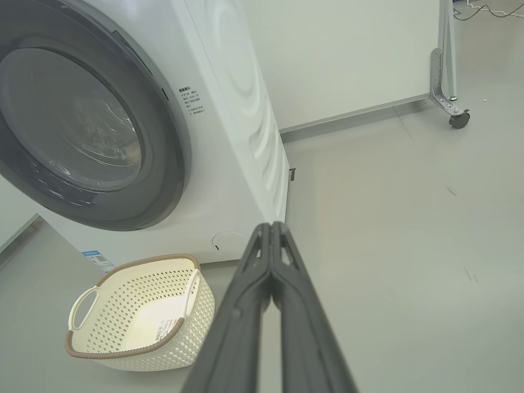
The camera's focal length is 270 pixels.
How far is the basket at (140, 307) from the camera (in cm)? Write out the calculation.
Actual span ≈ 24.9 cm
Edge pixels: (140, 260), (140, 370)
Apparent span = 370 - 260 = 110 px
Depth = focal length × actual span / apparent span = 270 × 24.9 / 110 = 61.1 cm
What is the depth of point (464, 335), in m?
0.470
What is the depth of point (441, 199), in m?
0.717
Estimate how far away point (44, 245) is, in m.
1.247
